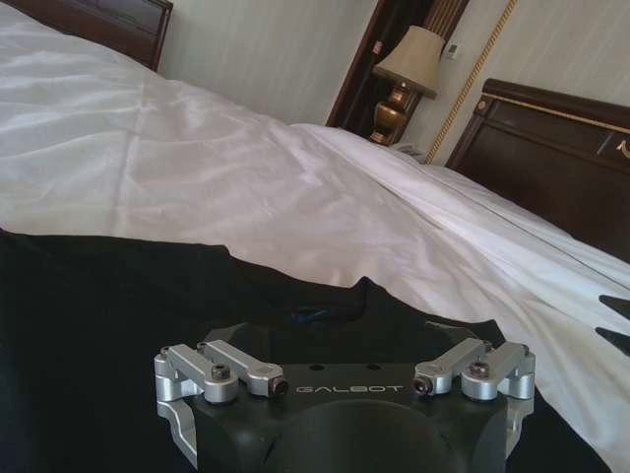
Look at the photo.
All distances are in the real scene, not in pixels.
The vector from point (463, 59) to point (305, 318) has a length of 2.49 m.
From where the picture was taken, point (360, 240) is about 0.60 m away.
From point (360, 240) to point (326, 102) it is 3.26 m.
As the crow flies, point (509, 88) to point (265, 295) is 2.06 m.
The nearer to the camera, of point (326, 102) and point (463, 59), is point (463, 59).
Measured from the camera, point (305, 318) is 0.33 m away.
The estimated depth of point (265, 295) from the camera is 0.34 m.
